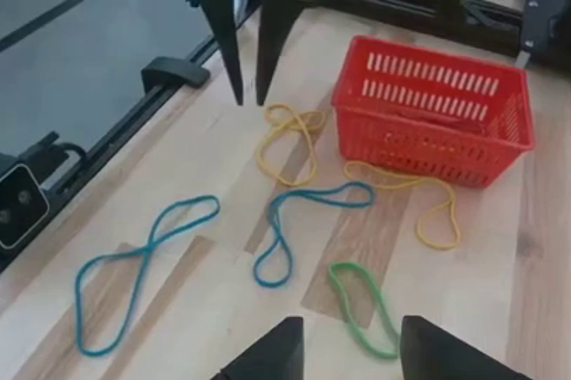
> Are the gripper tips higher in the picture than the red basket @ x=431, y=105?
No
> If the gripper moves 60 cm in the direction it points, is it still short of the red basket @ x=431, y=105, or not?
No
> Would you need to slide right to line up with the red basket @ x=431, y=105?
Yes
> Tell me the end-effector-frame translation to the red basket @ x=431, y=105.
Right: 10.2 cm, up: 3.7 cm, forward: 35.6 cm
